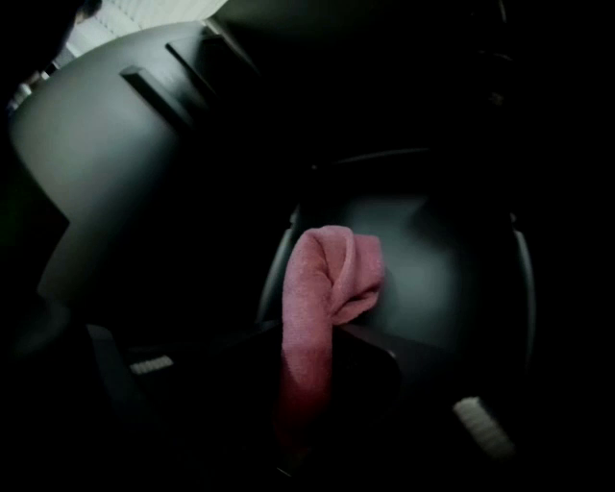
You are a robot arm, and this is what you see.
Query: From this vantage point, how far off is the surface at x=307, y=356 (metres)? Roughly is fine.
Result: 0.06 metres
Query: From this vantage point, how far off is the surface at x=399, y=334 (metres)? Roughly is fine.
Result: 0.09 metres
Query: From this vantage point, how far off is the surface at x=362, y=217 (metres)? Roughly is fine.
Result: 0.15 metres
